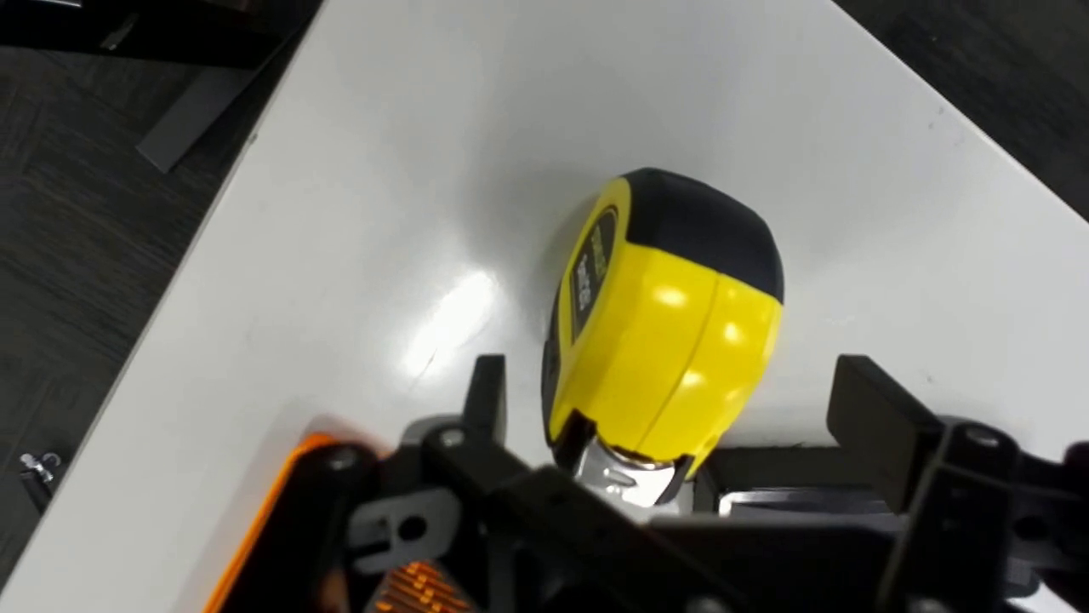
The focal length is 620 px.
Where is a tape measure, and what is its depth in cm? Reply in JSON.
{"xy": [673, 332], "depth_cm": 14.4}
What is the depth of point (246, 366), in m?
0.232
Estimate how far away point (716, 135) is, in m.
0.208
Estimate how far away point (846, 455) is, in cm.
23.4
